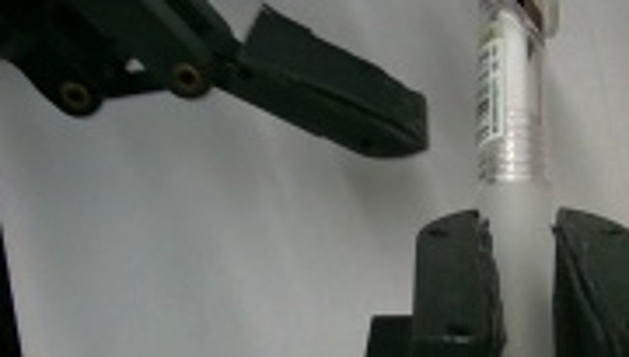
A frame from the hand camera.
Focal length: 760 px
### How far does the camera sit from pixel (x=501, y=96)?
9.9 centimeters

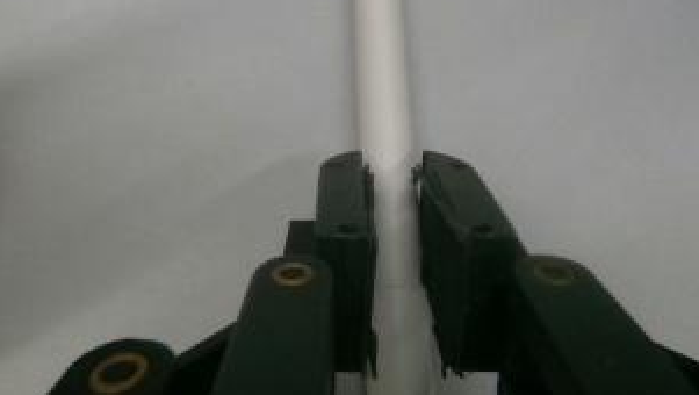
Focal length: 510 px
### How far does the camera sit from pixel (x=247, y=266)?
10.9 centimeters

